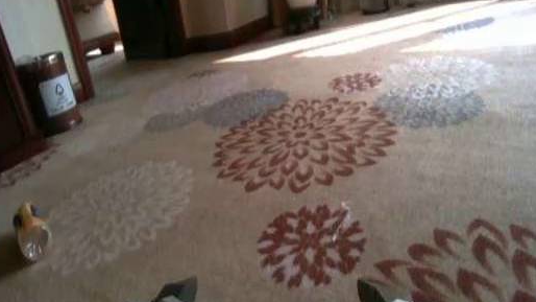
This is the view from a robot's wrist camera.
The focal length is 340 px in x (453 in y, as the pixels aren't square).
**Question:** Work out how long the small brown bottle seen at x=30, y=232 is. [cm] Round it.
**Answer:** roughly 15 cm

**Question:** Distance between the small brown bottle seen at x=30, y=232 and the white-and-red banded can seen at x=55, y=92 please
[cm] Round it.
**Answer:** roughly 98 cm

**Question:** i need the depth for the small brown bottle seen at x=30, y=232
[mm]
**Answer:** roughly 779 mm

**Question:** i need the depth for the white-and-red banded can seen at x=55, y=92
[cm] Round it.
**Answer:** roughly 157 cm

